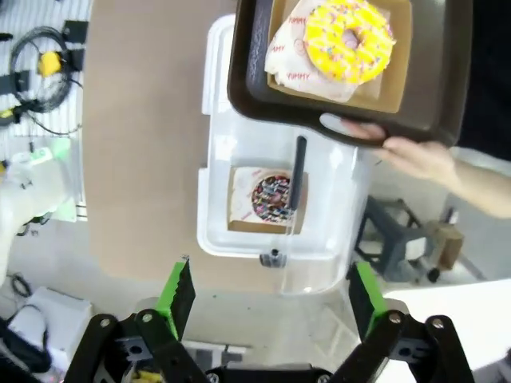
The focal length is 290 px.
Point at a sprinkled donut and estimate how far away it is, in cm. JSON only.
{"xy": [270, 195], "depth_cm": 53.6}
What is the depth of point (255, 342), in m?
1.94
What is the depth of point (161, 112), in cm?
50.0
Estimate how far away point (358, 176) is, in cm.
54.2
